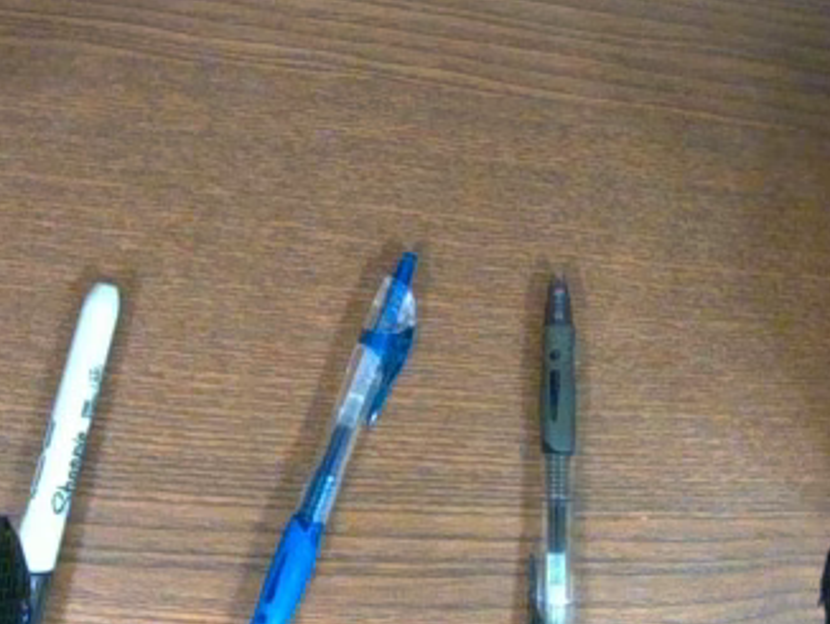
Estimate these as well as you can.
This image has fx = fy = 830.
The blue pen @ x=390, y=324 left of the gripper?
Yes.
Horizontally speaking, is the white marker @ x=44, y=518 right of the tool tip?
No.
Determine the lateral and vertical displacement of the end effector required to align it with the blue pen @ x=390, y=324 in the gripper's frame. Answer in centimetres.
It's 1.5 centimetres left and 6.0 centimetres down.
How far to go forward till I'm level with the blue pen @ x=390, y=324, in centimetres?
About 15.6 centimetres along the axis.
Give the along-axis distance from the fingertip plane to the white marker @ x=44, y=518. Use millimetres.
That'd be 112 millimetres.
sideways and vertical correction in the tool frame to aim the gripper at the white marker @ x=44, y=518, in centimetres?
Shift 11.5 centimetres left and 10.0 centimetres down.
